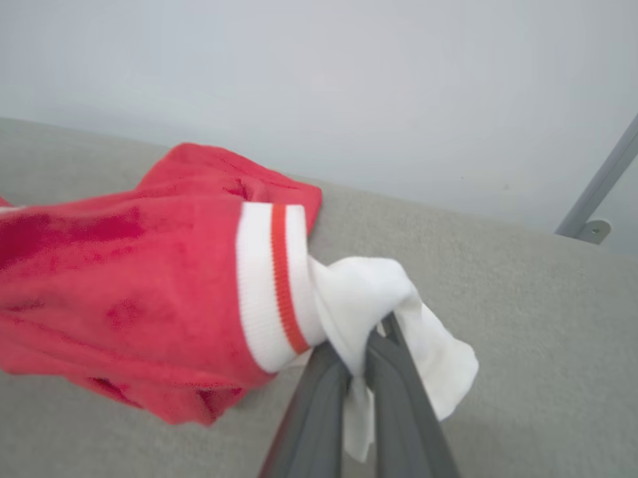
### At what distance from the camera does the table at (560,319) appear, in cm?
It's about 25.3 cm away.

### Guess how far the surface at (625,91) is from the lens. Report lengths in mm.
318 mm.

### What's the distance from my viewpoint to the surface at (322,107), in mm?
Maybe 433 mm.

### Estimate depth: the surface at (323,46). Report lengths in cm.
I'd say 38.2 cm.

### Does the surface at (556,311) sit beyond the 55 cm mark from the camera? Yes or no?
no

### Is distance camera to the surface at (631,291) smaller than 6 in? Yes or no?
no

